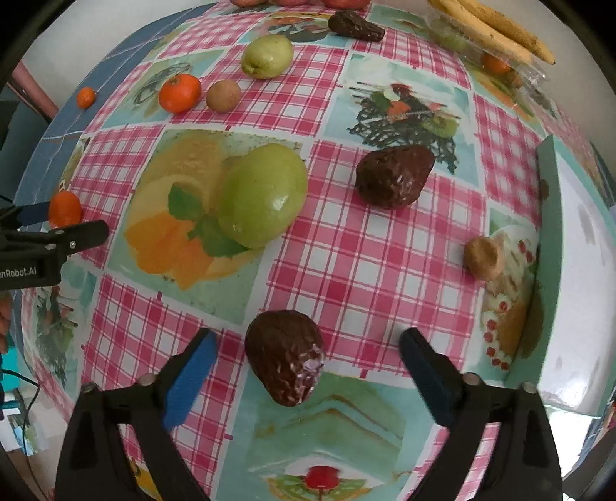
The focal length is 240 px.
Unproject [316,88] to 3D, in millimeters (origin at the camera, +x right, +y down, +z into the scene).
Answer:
(7, -135, 144)

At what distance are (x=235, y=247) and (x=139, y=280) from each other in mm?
69

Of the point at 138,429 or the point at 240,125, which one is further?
the point at 240,125

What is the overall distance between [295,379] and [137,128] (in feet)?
0.758

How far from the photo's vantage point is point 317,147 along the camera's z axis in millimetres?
134

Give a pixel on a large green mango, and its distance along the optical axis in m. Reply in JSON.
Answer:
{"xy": [261, 194], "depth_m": 0.096}

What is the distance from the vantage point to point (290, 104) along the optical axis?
0.141m

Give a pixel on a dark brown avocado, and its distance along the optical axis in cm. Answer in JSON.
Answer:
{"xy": [285, 362], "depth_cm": 8.9}

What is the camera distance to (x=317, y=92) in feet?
0.469

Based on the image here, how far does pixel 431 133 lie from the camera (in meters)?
0.135

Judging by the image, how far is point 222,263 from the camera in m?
0.123

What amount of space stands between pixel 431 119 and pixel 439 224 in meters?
0.090

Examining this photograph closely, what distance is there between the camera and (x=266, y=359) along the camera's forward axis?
9.1cm

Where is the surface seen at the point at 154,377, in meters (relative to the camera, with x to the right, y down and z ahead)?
(-0.055, 0.041, 0.065)

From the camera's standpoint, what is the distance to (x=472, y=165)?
0.427 feet

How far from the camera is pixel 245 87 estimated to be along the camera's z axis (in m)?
0.147

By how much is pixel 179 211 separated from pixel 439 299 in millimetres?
162

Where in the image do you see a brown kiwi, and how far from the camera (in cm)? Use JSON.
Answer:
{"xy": [482, 257], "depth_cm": 10.2}

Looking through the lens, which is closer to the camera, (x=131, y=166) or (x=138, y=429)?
(x=138, y=429)

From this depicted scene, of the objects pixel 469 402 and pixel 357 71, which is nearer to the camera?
pixel 469 402
